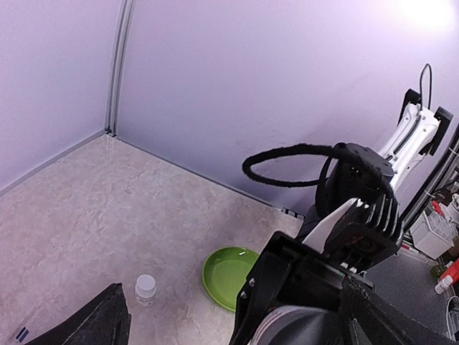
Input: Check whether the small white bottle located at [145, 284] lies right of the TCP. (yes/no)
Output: no
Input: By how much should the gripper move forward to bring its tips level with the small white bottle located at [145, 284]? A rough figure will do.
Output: 7 in
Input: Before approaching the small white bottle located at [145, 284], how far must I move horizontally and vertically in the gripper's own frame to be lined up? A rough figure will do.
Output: 5 in left / 8 in down
